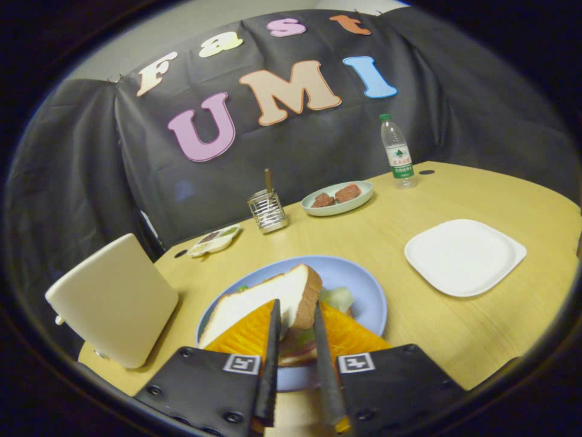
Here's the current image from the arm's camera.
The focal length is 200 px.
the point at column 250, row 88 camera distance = 67.4 centimetres
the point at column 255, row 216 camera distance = 52.2 centimetres
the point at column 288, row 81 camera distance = 66.4 centimetres
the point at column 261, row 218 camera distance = 52.1 centimetres
